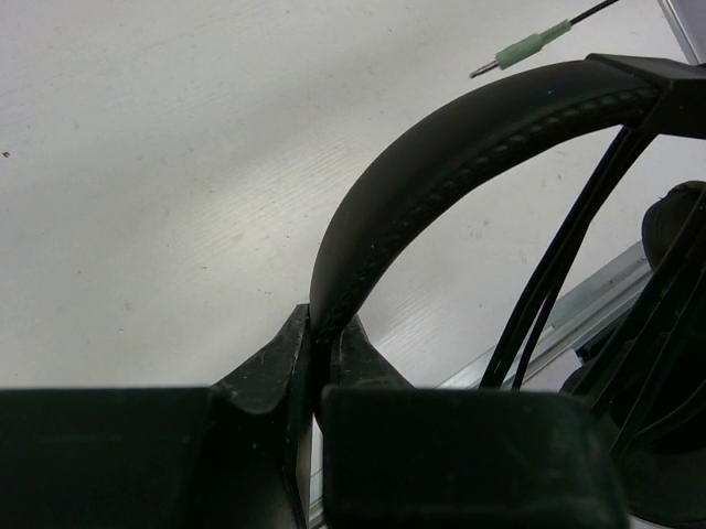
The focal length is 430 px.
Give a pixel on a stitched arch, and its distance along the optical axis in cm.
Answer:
[441, 165], 8.6 cm

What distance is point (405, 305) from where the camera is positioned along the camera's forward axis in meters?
0.399

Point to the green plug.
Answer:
(530,50)

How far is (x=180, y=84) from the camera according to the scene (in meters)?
0.363

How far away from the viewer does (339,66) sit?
0.397m

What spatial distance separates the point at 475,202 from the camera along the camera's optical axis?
421 millimetres

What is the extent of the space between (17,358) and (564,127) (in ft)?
1.284

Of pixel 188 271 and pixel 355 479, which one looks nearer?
pixel 355 479

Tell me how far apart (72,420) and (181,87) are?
1.269 feet

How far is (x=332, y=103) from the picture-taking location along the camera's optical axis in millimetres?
394

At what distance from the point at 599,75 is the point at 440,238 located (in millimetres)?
329

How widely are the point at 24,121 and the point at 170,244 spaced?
0.144 meters

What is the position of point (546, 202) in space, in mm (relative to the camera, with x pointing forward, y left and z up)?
(440, -206, 68)

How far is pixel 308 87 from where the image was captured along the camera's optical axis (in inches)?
15.31

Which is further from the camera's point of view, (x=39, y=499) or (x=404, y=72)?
(x=404, y=72)

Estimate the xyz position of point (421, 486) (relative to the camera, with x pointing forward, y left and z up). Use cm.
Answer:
(3.1, -0.5, -1.6)

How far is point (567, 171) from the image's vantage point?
0.448 meters

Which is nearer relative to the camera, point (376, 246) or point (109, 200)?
point (376, 246)

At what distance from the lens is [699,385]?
0.539ft
